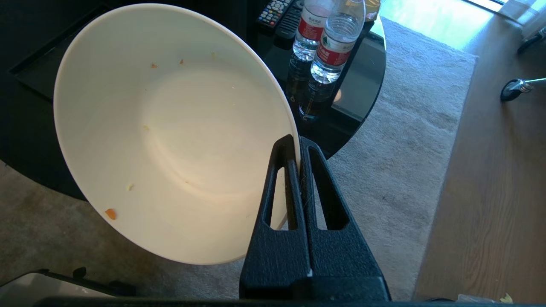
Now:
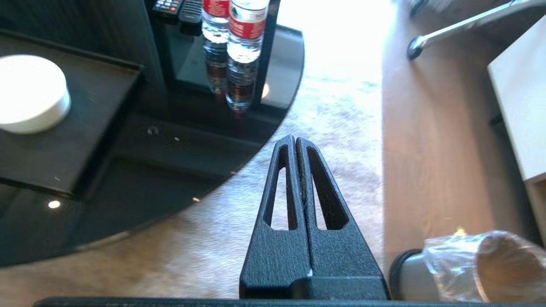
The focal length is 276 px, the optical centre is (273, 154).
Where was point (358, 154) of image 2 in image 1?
[414, 187]
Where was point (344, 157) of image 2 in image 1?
[397, 186]
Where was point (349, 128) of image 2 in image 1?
[411, 159]
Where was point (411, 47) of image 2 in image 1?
[508, 87]
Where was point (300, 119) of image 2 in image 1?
[364, 138]
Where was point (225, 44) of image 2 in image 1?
[310, 62]
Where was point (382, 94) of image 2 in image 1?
[458, 131]
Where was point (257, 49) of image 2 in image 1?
[338, 73]
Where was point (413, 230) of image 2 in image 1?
[453, 280]
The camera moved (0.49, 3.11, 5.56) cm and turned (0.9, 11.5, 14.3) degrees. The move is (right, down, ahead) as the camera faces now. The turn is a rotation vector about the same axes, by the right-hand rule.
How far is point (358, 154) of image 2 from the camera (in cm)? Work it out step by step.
Same point in image 1: (414, 187)
Lens distortion: small
Corrected for the turn = (414, 187) rotated by (-0.9, -11.5, -14.3) degrees = (354, 162)
Parallax in y = 162 - 154 = 8 px, too small to triangulate
Depth by eye: about 102.9 cm
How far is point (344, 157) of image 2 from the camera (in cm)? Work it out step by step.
Same point in image 1: (397, 186)
Lens distortion: small
Corrected for the turn = (397, 186) rotated by (-0.9, -11.5, -14.3) degrees = (340, 165)
Parallax in y = 165 - 157 = 8 px, too small to triangulate
Depth by eye: about 101.1 cm
